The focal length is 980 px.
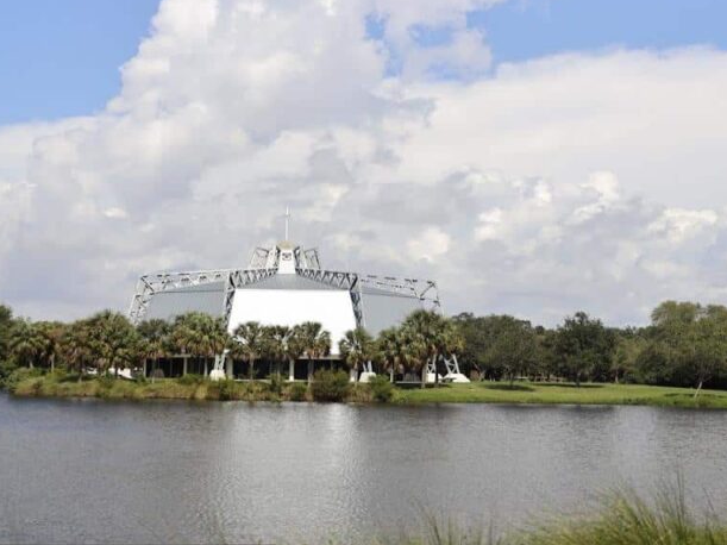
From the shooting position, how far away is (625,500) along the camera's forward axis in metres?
11.8

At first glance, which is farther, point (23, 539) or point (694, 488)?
point (694, 488)

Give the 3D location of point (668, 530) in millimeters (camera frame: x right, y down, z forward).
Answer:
(3568, 3030, 11675)

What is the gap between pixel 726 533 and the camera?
1294cm

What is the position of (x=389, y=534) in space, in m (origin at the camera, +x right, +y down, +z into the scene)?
(0.57, 5.81, 21.68)

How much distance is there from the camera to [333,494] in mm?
31660

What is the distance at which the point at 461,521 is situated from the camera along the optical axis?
2459 centimetres

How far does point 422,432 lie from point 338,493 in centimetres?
2627

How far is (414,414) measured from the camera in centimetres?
7372

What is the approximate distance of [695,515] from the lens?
23044 millimetres

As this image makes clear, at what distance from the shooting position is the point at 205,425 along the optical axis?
195ft

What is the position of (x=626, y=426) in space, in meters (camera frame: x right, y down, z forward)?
(17.37, 10.24, 65.91)

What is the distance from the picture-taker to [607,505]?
12.5 meters

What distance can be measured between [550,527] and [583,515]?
0.67m

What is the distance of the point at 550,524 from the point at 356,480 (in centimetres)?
2090

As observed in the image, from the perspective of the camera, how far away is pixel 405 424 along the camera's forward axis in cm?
6423

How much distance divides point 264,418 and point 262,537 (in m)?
44.1

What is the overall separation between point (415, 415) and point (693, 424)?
19.2 meters

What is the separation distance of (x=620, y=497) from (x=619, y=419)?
63.1 meters
